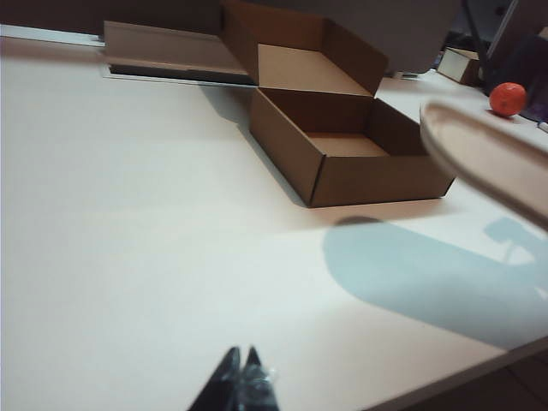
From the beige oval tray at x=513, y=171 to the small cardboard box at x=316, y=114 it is 31.4 cm.
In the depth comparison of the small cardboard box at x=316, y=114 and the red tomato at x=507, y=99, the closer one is the small cardboard box.
